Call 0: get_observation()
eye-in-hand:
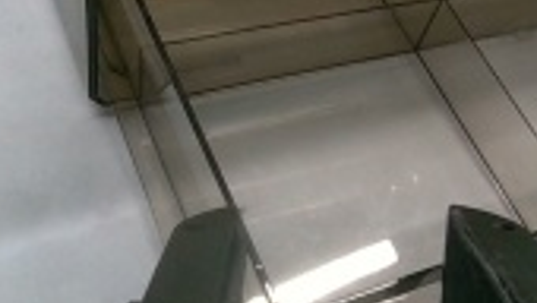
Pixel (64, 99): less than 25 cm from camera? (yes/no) yes
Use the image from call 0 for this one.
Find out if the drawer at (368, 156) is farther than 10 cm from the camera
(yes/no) yes
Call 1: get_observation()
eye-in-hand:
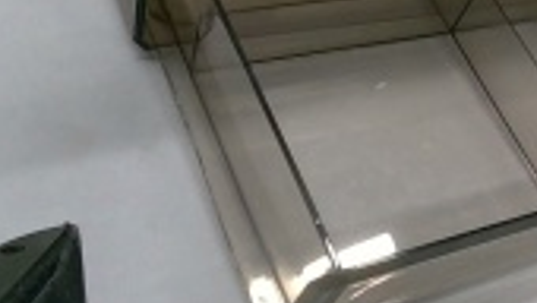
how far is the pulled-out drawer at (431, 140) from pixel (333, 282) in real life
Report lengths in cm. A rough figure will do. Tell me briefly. approx 7 cm
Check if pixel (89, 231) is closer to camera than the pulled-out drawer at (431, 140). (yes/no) yes
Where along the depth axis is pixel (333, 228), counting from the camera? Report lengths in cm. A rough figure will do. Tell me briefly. It's 15 cm away.
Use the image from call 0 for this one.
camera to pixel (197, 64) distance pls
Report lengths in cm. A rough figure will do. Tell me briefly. It's roughly 17 cm from the lens.
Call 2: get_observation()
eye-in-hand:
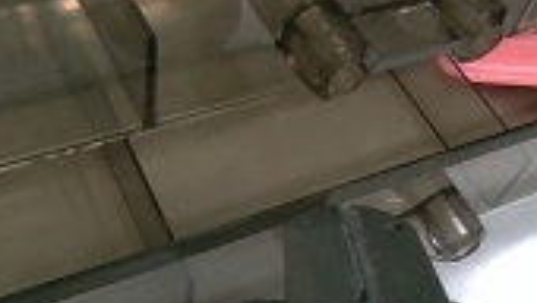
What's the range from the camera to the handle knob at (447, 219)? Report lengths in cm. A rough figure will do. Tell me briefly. Depth: 12 cm.
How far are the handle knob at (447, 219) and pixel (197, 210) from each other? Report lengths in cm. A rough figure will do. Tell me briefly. ~5 cm
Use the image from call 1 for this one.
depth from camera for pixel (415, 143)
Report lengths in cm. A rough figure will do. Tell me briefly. 17 cm, roughly.
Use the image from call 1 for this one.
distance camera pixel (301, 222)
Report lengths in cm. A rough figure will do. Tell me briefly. Maybe 12 cm.
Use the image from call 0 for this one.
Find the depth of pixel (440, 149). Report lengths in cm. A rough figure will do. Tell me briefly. The camera is 17 cm from pixel (440, 149).
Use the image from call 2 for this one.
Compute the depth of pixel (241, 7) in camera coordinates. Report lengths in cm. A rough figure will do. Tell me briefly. Around 9 cm.
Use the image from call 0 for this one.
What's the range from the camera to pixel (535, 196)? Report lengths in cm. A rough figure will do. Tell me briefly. About 16 cm from the camera.
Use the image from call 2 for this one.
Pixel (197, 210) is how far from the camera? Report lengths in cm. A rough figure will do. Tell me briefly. I'd estimate 13 cm.
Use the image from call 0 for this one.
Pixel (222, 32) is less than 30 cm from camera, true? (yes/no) yes
